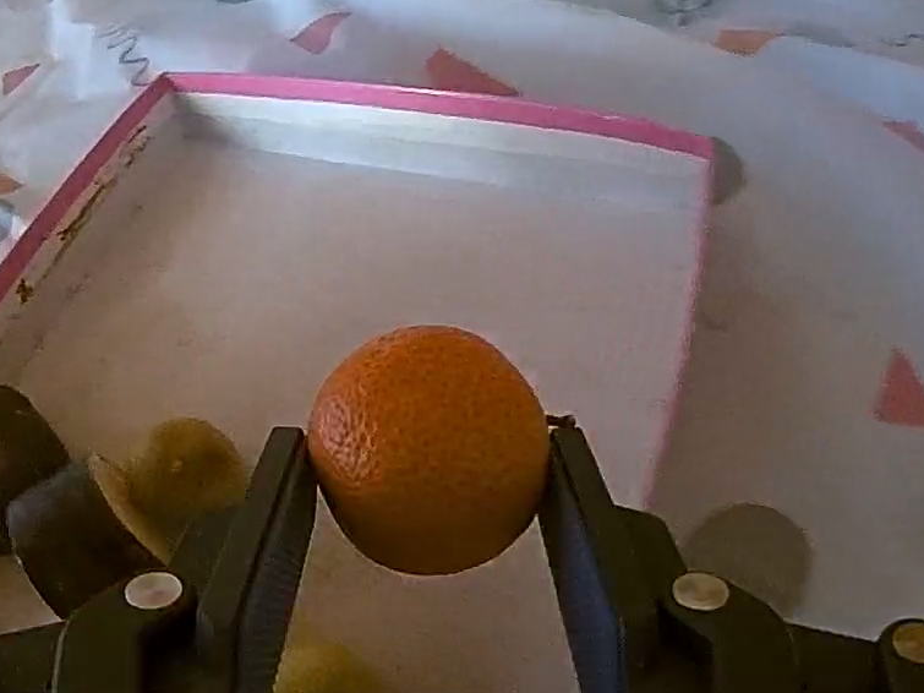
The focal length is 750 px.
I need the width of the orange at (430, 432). approximately 3.4 cm
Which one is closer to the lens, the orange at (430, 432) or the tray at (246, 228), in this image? the orange
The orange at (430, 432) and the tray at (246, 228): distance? approximately 14.7 cm
